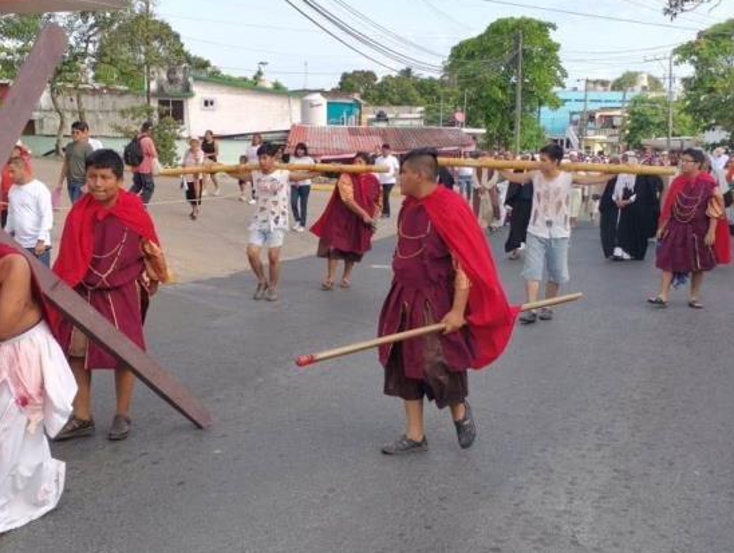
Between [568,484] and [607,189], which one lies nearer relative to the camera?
[568,484]

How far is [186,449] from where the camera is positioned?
5205 mm

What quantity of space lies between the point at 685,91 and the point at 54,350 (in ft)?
196

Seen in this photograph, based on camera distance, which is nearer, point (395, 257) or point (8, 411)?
point (8, 411)

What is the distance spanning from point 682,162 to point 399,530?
7154mm

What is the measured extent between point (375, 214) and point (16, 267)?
8061mm

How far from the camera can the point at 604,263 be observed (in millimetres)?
14380

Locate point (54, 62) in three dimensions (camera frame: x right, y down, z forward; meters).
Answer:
(-1.38, -0.94, 4.14)

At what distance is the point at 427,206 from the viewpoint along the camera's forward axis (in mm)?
5095

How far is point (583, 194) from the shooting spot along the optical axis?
23.6 meters

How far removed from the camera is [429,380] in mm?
5087

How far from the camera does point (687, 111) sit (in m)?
58.5

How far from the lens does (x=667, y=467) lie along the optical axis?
5.15 metres

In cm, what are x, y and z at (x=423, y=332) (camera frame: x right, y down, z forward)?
(29, 29, 493)

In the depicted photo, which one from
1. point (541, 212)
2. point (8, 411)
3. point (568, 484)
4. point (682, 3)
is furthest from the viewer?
point (682, 3)

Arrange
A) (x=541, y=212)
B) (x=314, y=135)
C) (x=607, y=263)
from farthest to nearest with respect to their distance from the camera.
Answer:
(x=314, y=135), (x=607, y=263), (x=541, y=212)

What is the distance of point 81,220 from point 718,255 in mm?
7208

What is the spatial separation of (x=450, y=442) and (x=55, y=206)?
32.6 ft

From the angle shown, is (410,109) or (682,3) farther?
(410,109)

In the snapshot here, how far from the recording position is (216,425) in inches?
222

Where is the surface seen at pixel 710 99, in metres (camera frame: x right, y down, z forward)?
(20.03, -10.32, 56.55)

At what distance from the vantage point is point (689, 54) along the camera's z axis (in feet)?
188

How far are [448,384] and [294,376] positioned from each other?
201cm
